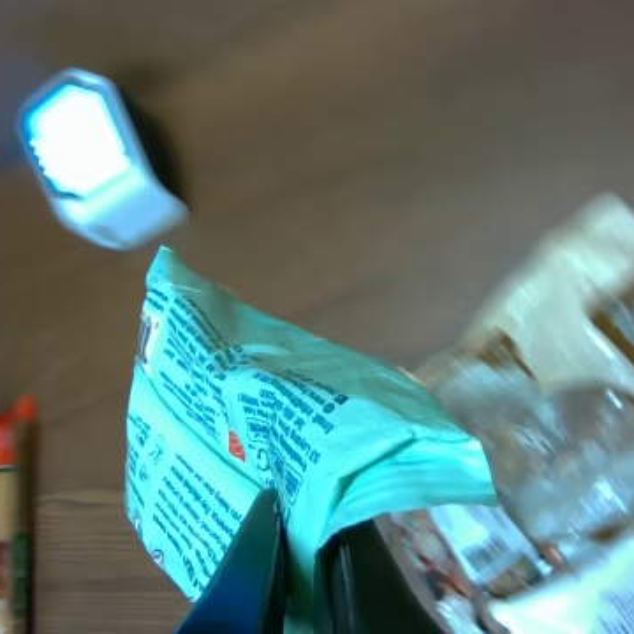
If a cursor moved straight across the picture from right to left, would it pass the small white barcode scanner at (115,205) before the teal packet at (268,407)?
no
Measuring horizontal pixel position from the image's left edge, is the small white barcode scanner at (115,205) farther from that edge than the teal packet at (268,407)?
no
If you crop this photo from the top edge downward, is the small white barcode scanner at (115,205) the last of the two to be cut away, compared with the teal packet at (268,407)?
no
